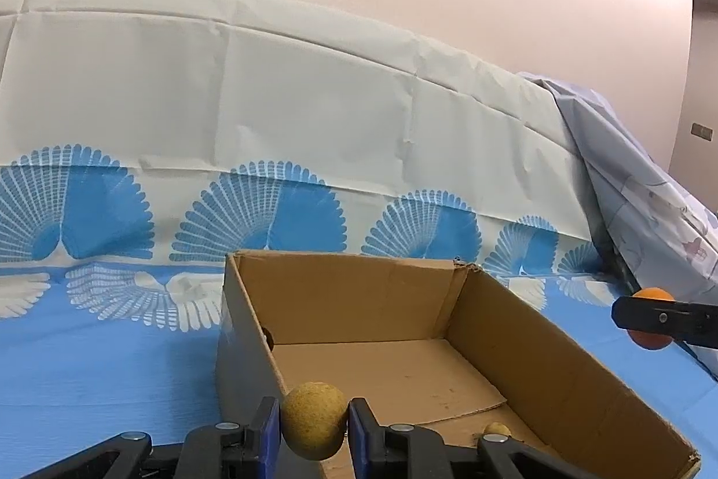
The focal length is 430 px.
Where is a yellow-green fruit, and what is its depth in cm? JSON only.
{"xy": [314, 412], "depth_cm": 13.6}
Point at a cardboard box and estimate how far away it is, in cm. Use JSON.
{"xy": [436, 344], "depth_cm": 50.4}
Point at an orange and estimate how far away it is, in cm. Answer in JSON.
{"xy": [648, 341], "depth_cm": 19.1}
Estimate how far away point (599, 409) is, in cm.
31.4
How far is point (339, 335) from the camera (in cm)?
46.6
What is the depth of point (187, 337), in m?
0.467
